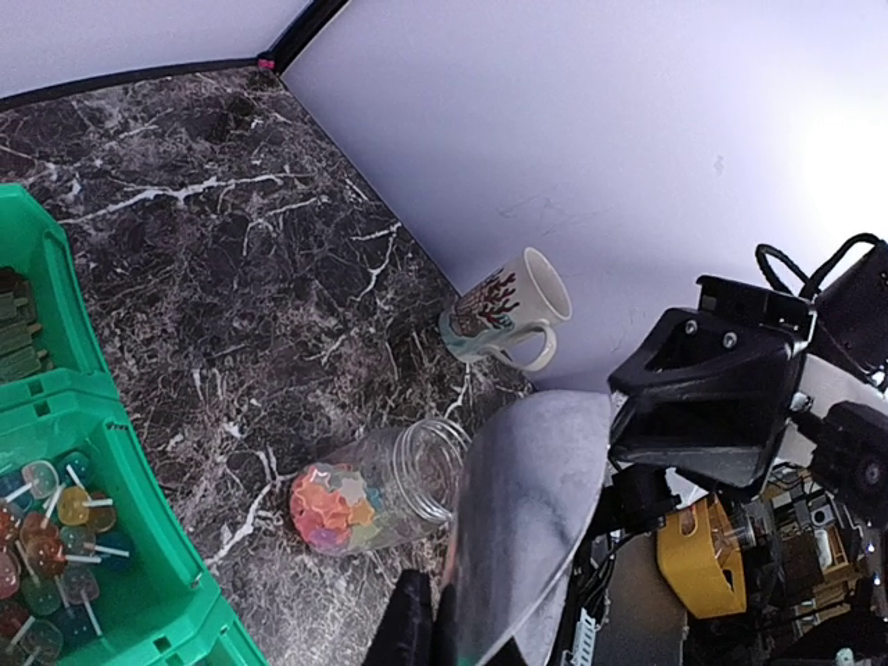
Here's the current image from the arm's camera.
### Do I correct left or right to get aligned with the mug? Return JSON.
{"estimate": "right"}

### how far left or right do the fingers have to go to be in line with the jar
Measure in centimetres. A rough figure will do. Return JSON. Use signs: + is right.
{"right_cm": -3}

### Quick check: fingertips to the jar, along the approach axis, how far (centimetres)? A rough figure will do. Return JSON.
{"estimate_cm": 14}

